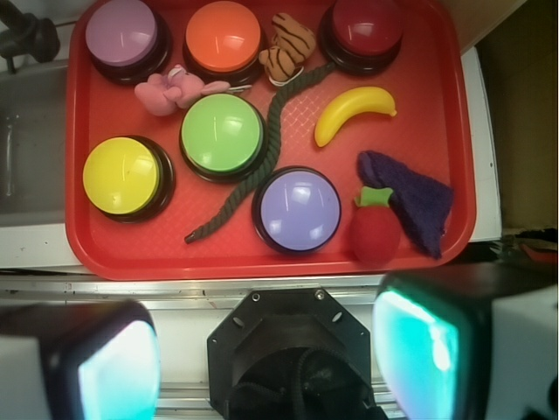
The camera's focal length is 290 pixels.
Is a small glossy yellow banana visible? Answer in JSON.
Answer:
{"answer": true}
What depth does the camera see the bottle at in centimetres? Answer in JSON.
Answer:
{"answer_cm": null}
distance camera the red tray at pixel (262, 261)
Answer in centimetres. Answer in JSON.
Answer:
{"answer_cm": 27.6}
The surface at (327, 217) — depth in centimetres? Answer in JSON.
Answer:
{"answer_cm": 25.5}
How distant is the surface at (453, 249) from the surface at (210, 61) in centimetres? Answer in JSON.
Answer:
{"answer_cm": 29.4}
